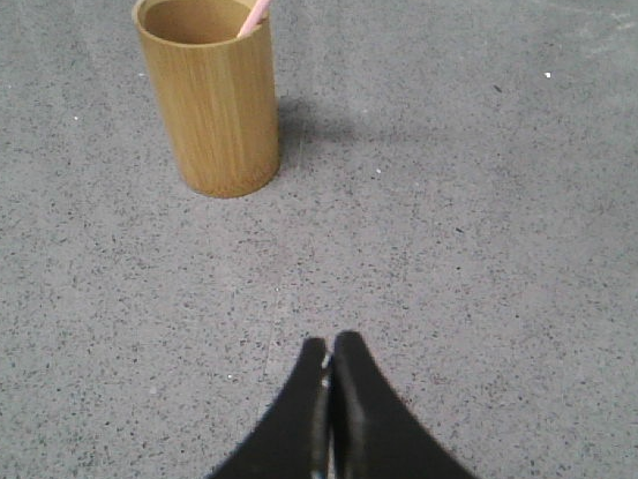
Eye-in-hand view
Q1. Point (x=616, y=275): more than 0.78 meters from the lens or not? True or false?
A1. False.

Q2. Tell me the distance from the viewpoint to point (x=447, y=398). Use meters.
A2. 0.327 meters.

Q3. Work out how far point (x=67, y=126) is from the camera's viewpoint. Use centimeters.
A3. 47.1 centimeters.

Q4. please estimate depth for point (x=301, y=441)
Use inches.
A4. 3.0 inches.

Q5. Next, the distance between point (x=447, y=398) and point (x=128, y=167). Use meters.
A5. 0.288 meters.

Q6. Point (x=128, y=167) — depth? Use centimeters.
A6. 44.1 centimeters.

